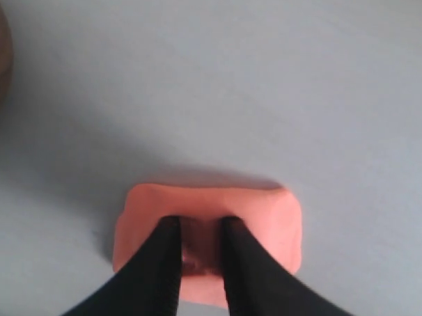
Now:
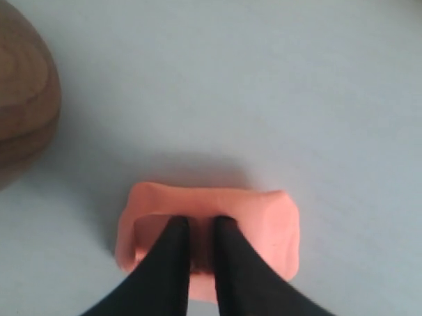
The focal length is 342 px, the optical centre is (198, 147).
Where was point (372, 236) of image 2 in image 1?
[372, 210]
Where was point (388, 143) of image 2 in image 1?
[401, 104]
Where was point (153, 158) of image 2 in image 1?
[124, 113]
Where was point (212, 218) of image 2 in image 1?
moved
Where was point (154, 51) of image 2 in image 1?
out of view
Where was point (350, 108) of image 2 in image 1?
[361, 60]
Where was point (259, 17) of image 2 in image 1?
out of view
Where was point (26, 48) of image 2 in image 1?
out of view
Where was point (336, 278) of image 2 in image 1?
[327, 254]
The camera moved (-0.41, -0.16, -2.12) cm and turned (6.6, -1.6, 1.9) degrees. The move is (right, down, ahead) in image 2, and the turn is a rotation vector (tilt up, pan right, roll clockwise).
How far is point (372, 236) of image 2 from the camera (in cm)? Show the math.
Match in image 1: (372, 210)
Lens distortion: small
Without the rotation = (372, 210) rotated by (-6.6, 1.6, -1.9) degrees = (392, 247)
Parallax in x = 392 - 372 = 20 px
Pixels from centre = 392 - 198 = 194 px
Depth = (focal length * move right - pixels from centre * move ahead) / parallax = (342 * (-0.41) - 194 * (-2.12)) / 20 = (-140.22 - (-411.28)) / 20 = 271.06 / 20 = 13.6 cm
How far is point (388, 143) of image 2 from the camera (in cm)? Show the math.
Match in image 1: (401, 104)
Lens distortion: small
Without the rotation = (401, 104) rotated by (-6.6, 1.6, -1.9) degrees = (411, 136)
Parallax in x = 411 - 388 = 23 px
Pixels from centre = 411 - 198 = 213 px
Depth = (focal length * move right - pixels from centre * move ahead) / parallax = (342 * (-0.41) - 213 * (-2.12)) / 23 = (-140.22 - (-451.56)) / 23 = 311.34 / 23 = 13.5 cm
